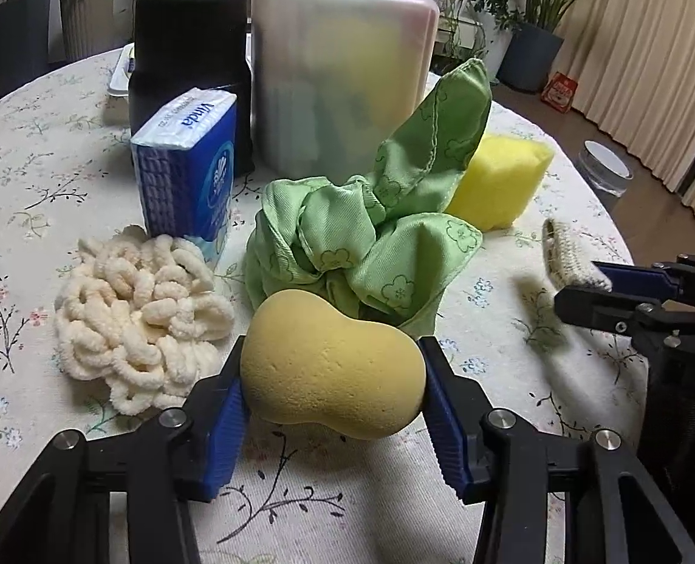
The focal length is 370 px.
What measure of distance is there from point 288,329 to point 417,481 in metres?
0.077

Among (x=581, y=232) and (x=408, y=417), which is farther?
(x=581, y=232)

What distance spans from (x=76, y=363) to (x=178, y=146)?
0.080 m

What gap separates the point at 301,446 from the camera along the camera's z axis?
123 mm

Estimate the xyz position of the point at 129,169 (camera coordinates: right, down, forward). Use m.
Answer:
(-0.144, -0.072, 0.208)

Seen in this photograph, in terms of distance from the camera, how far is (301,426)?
0.422 feet

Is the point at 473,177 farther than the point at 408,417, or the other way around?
the point at 473,177

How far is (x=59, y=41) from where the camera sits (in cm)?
126.6

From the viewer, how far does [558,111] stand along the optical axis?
7.357ft

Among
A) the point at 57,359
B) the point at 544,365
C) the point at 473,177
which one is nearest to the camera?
the point at 57,359

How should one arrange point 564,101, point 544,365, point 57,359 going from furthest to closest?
point 564,101
point 544,365
point 57,359

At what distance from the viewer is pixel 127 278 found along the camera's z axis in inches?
4.60

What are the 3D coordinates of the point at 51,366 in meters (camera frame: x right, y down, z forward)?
(-0.121, 0.038, 0.116)

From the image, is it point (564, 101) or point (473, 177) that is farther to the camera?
point (564, 101)

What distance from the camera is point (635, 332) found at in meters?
0.117

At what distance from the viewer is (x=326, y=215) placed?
13.3 cm

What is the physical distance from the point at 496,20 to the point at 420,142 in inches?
101.69

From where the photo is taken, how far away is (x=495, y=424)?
0.247ft

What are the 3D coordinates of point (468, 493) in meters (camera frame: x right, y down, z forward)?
(0.025, 0.044, 0.066)

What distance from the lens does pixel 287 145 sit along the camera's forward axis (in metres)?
0.211

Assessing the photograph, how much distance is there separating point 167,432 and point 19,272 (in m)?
0.150

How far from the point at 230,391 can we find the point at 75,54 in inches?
78.13

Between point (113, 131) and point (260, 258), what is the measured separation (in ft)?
0.679
